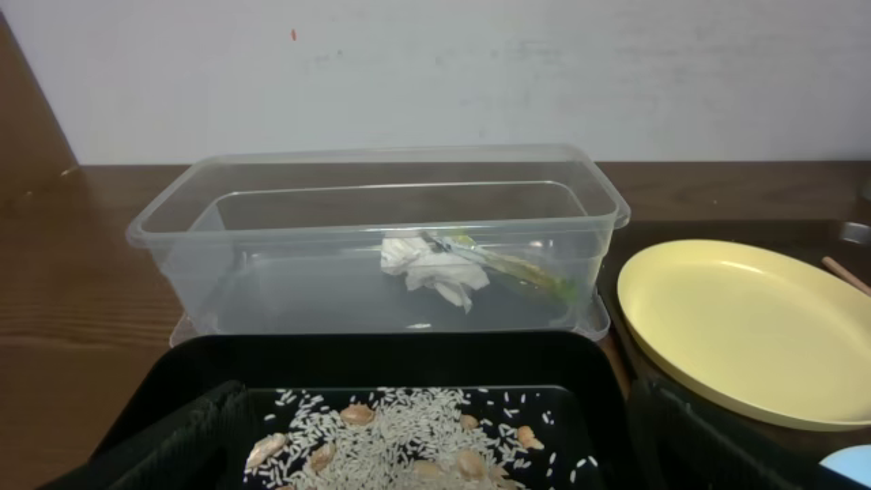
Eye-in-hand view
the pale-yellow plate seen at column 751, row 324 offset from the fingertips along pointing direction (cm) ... 19.8
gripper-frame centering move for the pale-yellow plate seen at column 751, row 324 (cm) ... right: 23.4, down: 12.4
